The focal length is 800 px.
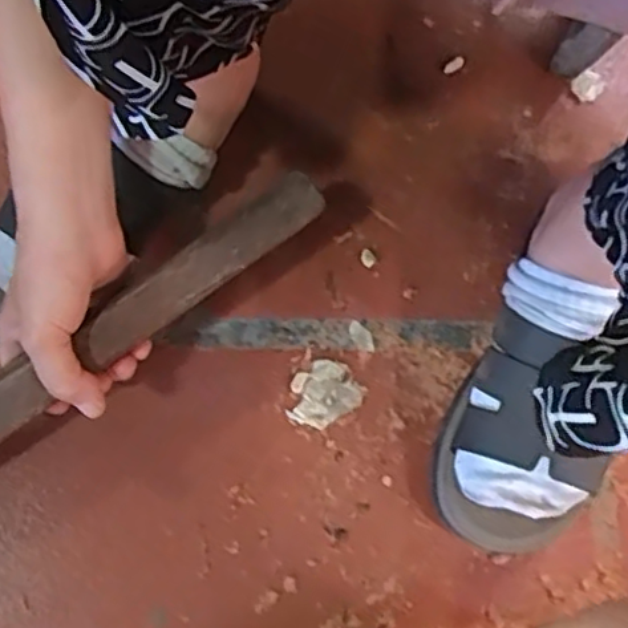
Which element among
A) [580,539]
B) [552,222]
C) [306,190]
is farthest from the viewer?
[580,539]

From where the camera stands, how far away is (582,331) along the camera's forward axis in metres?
0.475

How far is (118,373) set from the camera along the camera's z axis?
1.443 feet

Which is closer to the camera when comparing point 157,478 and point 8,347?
point 8,347

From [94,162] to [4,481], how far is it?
218 mm

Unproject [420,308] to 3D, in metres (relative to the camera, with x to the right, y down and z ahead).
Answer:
(0.067, -0.004, 0.549)

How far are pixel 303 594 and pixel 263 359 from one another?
0.476 ft

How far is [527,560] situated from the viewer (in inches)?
20.88

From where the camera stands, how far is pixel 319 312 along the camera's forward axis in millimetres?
538

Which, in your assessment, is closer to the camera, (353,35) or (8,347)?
(8,347)

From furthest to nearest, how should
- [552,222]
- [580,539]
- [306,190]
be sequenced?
[580,539], [552,222], [306,190]

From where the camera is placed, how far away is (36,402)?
0.420 m

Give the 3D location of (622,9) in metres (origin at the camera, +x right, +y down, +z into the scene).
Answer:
(0.079, -0.080, 0.222)

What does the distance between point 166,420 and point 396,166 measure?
0.234 m

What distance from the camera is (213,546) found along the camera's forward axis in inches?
19.60

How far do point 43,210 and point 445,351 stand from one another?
0.284 metres

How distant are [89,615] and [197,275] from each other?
22.0cm

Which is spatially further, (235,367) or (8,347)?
(235,367)

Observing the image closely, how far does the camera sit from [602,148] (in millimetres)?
596

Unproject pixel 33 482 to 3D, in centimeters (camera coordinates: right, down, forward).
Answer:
(-17.5, 10.5, 48.6)

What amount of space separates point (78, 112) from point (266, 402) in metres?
0.231

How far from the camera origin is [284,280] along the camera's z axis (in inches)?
21.14

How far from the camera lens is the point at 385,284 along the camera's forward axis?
0.548 meters
